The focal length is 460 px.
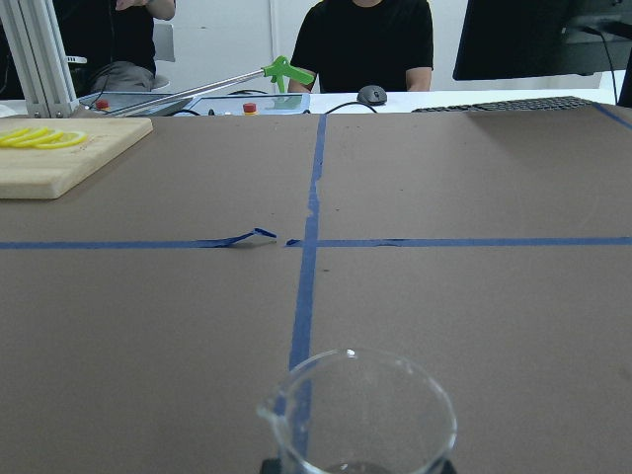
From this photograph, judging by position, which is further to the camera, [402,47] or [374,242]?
[402,47]

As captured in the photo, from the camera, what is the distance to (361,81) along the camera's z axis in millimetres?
1596

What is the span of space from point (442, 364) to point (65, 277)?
246mm

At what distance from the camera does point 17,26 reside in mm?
611

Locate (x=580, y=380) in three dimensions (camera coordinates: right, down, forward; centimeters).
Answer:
(12.5, 6.9, 21.7)

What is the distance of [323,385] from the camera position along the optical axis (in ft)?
0.700

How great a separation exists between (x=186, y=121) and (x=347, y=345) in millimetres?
522

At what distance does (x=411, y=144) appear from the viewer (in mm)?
550

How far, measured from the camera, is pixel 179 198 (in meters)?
0.419

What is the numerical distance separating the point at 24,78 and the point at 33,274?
0.472 m

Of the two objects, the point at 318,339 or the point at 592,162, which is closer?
the point at 318,339

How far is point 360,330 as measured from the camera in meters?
0.252

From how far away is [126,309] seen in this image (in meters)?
0.273

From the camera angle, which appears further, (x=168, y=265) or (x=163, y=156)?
(x=163, y=156)

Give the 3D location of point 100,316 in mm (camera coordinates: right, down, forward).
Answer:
(-127, 48, 267)

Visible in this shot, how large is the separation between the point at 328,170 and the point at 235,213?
0.130m

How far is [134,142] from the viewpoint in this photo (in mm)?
569

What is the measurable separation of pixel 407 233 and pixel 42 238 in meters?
0.283

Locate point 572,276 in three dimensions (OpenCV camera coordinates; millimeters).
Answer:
(165, 26, 295)

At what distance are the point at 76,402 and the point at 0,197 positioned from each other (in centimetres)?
30.1

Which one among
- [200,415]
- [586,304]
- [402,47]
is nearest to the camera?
[200,415]

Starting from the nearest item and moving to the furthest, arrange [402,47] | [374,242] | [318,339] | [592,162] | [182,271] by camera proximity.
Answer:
[318,339] < [182,271] < [374,242] < [592,162] < [402,47]

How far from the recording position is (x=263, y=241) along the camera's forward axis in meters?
0.344
